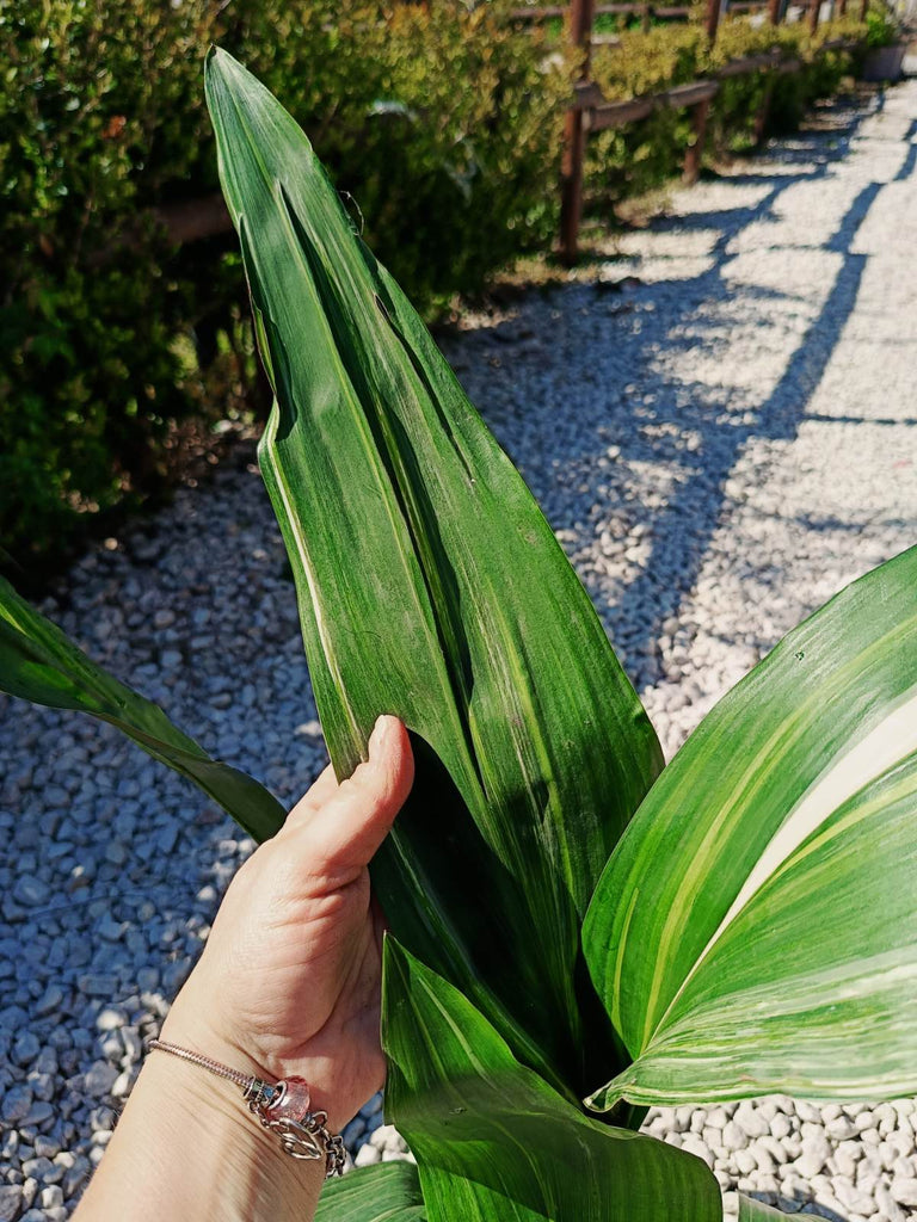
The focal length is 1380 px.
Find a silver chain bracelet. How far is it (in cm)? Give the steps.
Location: (276, 1109)
Edges: (152, 1040), (343, 1158)
Size in pixels = sqrt((343 - 152)^2 + (1158 - 1040)^2) = 225 px
Real size: about 6.8 cm
Depth = focal length * real size / size in pixels = 1380 * 6.8 / 225 = 41.7 cm
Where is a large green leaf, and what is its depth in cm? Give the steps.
Location: (435, 609)
Edges: (229, 59), (589, 1071)
Size in pixels = sqrt((589 - 229)^2 + (1071 - 59)^2) = 1074 px
Real size: about 30.1 cm
Depth = focal length * real size / size in pixels = 1380 * 30.1 / 1074 = 38.7 cm
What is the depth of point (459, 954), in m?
0.39
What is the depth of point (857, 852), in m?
0.33
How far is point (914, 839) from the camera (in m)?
0.32
